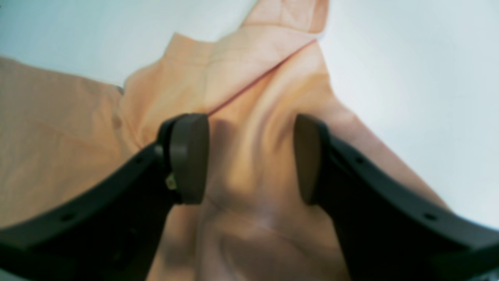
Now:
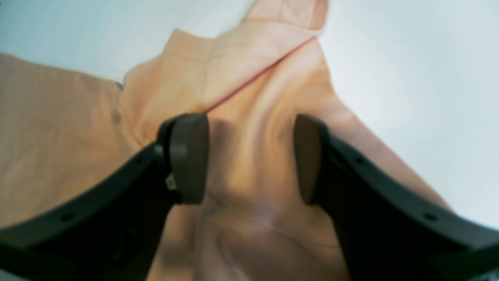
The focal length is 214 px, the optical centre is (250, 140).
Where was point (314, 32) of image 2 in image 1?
[314, 35]
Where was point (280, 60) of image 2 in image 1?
[281, 63]
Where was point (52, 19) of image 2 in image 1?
[51, 23]
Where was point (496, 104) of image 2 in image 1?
[497, 105]
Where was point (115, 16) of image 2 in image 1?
[115, 19]
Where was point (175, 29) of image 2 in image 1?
[175, 34]
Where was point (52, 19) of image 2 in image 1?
[52, 23]
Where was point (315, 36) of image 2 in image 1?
[315, 40]
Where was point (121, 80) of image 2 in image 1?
[122, 85]
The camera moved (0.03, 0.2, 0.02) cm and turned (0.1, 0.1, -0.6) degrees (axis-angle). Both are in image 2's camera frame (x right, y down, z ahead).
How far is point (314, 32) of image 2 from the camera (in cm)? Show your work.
Same point in image 1: (314, 35)
Lens distortion: small
With the camera's turn undone = (314, 35) rotated by (-0.1, -0.1, 0.6) degrees = (315, 36)
Disparity in y = 36 - 32 = 4 px, too small to triangulate
Depth ≈ 14.4 cm
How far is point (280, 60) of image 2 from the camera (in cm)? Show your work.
Same point in image 1: (281, 63)
Lens distortion: small
With the camera's turn undone = (281, 63) rotated by (-0.1, -0.1, 0.6) degrees = (281, 64)
Disparity in y = 64 - 60 = 4 px, too small to triangulate
Depth ≈ 14.6 cm
